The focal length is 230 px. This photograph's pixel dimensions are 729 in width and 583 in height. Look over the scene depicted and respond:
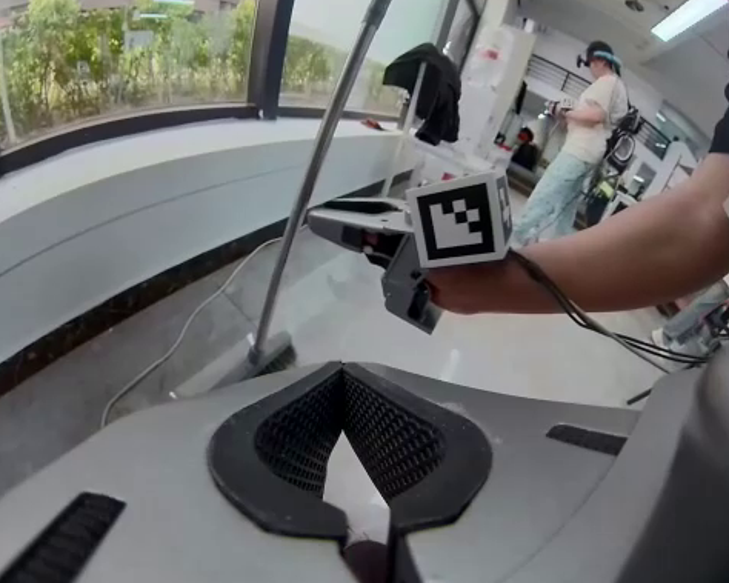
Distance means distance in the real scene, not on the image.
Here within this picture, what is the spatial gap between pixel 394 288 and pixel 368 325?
495 mm

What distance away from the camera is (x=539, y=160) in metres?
3.01

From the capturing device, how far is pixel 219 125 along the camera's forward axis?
527mm

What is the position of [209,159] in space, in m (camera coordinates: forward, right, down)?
(0.400, -0.348, -0.291)

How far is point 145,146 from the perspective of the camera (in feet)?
1.09

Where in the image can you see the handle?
[323, 148]

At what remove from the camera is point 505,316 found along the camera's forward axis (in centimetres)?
91.5

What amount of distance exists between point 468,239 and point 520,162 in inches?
170.00

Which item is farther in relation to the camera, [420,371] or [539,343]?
[539,343]

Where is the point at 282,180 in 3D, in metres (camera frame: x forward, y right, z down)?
(0.644, -0.257, -0.345)

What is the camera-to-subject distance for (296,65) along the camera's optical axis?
0.66 metres

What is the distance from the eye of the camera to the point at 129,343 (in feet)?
1.36

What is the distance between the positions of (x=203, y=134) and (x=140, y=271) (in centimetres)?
40.4

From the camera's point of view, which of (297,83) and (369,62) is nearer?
(297,83)

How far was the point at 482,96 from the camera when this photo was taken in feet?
3.75

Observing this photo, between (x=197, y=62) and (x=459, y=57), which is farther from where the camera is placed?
(x=459, y=57)

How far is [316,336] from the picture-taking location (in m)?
0.63

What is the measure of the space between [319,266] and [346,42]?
1.11 metres
